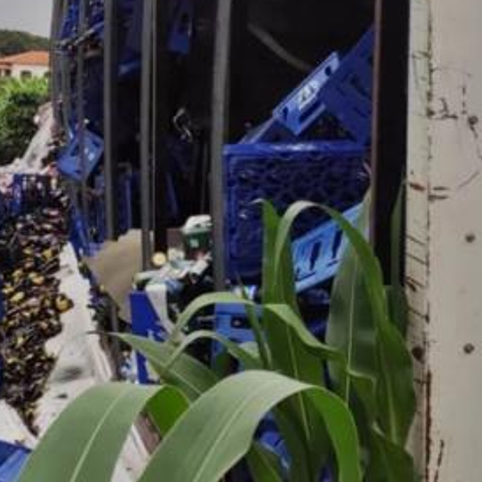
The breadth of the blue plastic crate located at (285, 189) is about 1.1 ft.
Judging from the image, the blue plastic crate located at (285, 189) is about 1.6 ft long.
